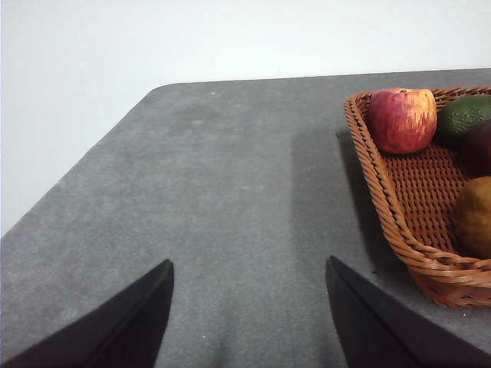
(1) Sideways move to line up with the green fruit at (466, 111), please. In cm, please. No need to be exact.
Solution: right 22
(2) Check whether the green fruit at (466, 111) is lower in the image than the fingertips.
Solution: No.
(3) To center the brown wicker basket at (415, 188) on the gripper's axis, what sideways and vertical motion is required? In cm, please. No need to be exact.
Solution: right 16; down 5
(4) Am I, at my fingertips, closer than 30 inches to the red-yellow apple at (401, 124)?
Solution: Yes.
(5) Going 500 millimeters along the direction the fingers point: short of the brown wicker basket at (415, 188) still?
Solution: No.
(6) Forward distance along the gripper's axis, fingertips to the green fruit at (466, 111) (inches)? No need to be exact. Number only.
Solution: 10
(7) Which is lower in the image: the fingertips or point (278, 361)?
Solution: Point (278, 361).
